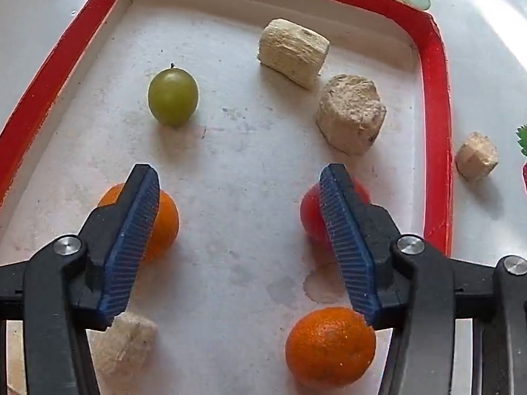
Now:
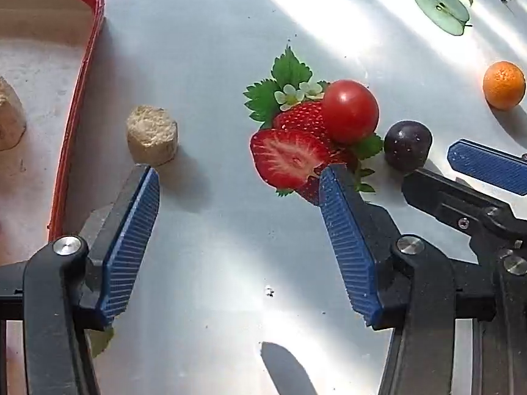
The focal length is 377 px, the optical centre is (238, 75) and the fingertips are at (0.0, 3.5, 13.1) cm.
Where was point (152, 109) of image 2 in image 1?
[481, 136]
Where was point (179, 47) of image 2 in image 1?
[472, 88]
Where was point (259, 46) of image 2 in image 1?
[519, 98]
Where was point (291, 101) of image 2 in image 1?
out of view
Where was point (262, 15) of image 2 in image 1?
[516, 72]
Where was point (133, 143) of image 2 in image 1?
[475, 161]
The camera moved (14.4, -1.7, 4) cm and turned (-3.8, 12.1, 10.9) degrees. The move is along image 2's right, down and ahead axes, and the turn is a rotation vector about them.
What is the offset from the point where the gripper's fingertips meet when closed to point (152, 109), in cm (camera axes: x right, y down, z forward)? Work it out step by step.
In image 1: (481, 136)
Lens distortion: too large to triangulate
Estimated depth ~ 17.3 cm
Right of the camera = (x - centre x) * depth / focal length = (152 - 238) * 17.3 / 377 = -3.9 cm
Down from the camera = (y - centre y) * depth / focal length = (109 - 75) * 17.3 / 377 = 1.6 cm
Offset = (right, down, depth) - fingertips = (-3.9, 1.6, 17.3) - (0.0, 3.5, 13.1) = (-3.9, -1.9, 4.2) cm
Between the fingers? no
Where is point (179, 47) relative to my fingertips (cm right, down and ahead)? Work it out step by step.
In image 1: (472, 88)
Lens distortion: too large to triangulate
Estimated depth ~ 21.5 cm
Right of the camera = (x - centre x) * depth / focal length = (179 - 238) * 21.5 / 377 = -3.4 cm
Down from the camera = (y - centre y) * depth / focal length = (47 - 75) * 21.5 / 377 = -1.6 cm
Offset = (right, down, depth) - fingertips = (-3.4, -1.6, 21.5) - (0.0, 3.5, 13.1) = (-3.4, -5.1, 8.4) cm
Between the fingers? no
